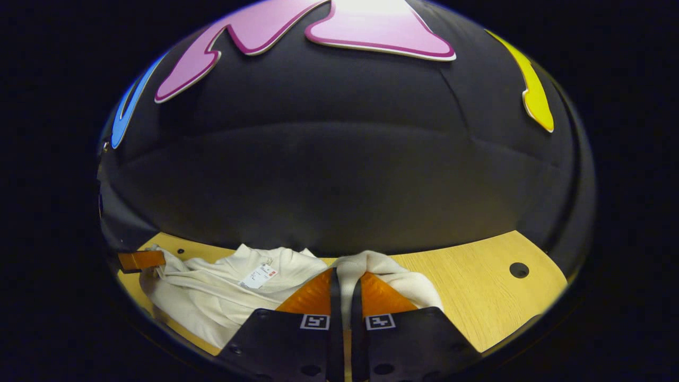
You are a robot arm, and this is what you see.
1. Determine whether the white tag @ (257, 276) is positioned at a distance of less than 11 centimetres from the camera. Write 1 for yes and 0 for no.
0
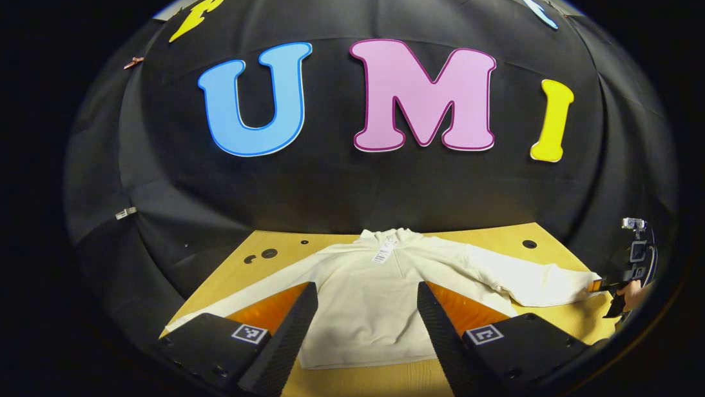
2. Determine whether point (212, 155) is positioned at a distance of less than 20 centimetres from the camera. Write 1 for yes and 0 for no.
0
